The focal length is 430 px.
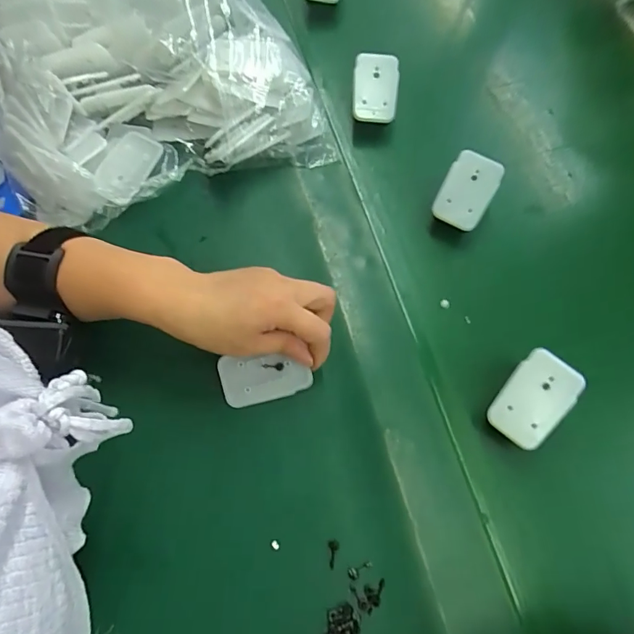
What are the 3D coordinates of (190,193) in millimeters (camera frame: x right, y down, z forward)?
(-116, -114, 400)

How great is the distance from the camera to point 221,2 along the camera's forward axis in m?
0.395

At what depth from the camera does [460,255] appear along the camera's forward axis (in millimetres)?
399

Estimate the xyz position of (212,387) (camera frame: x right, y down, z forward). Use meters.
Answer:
(-0.082, 0.055, 0.338)

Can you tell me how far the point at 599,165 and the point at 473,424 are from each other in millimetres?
497

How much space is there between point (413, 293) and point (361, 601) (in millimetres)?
238

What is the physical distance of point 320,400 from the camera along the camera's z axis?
0.341 metres

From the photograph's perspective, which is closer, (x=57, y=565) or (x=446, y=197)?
(x=57, y=565)

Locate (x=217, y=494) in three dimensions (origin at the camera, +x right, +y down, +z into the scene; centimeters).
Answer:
(-7.3, 13.1, 31.9)

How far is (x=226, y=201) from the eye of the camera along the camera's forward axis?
0.398 meters

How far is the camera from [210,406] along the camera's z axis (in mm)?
335

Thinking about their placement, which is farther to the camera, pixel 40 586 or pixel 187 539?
pixel 187 539

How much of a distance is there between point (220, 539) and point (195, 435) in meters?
0.076

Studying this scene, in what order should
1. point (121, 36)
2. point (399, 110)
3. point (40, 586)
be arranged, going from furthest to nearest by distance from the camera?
point (399, 110)
point (121, 36)
point (40, 586)

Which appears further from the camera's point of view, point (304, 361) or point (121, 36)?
point (121, 36)

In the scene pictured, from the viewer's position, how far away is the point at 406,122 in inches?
35.15

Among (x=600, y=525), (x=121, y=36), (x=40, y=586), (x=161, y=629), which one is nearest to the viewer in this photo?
(x=40, y=586)

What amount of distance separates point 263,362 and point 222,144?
7.94 inches

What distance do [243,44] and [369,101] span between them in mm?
125

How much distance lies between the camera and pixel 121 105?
1.316ft

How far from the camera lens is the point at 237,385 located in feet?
1.107

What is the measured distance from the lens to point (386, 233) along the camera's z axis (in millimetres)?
404

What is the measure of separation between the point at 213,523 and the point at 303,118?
35.1 centimetres
